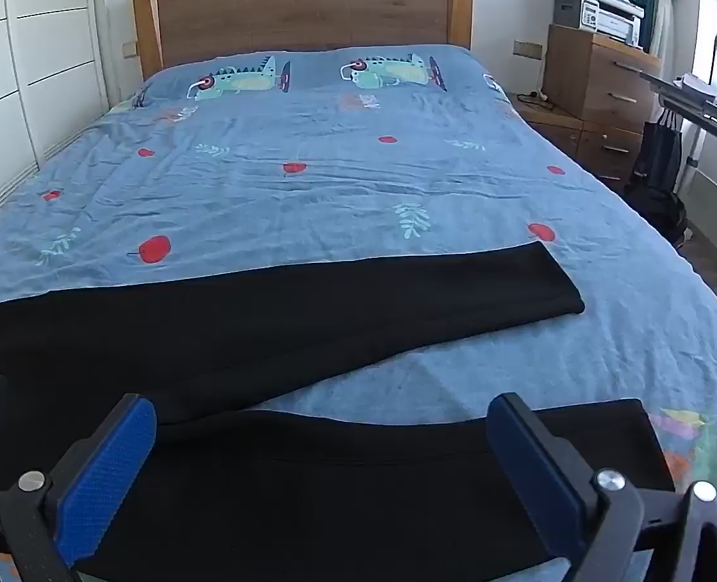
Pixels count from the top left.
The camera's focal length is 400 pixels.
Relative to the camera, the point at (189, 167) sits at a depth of 0.674m.
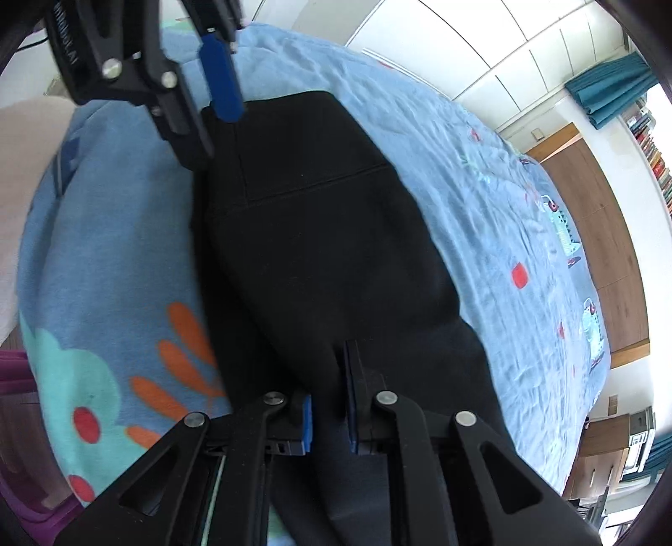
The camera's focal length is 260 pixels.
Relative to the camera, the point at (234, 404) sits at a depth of 0.118m.
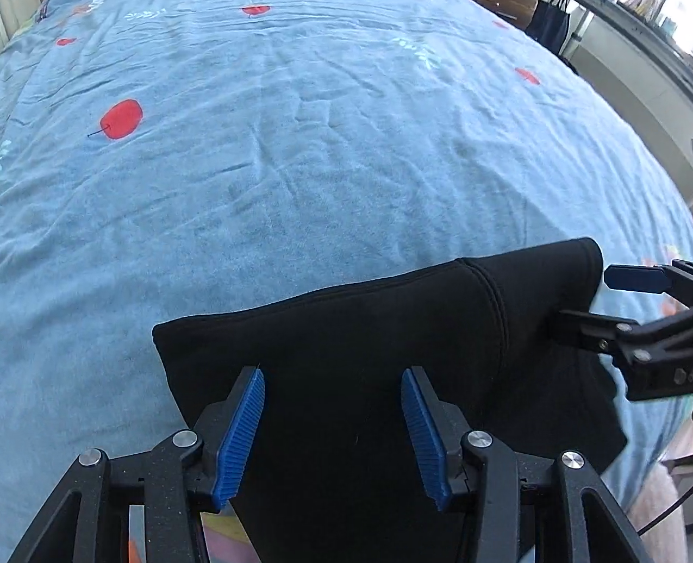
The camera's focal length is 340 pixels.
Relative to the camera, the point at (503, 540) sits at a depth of 0.043m.
